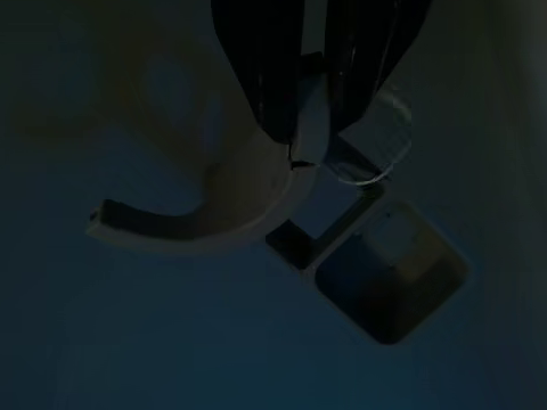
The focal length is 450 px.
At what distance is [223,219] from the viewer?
117mm

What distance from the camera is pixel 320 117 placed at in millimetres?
88

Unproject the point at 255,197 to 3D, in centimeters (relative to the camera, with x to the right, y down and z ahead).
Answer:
(-0.4, -0.2, 11.3)

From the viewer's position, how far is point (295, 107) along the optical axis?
3.40 inches

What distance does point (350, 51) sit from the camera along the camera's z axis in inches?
3.06

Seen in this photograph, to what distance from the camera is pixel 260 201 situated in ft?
0.366

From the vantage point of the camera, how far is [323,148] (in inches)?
3.67

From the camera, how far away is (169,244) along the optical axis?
0.372 ft

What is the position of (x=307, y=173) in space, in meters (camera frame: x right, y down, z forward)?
(0.007, -0.007, 0.098)

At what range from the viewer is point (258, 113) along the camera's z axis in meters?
0.087

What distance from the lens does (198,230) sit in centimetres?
11.7

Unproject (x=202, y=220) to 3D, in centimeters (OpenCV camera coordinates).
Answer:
(-1.9, 0.4, 12.0)
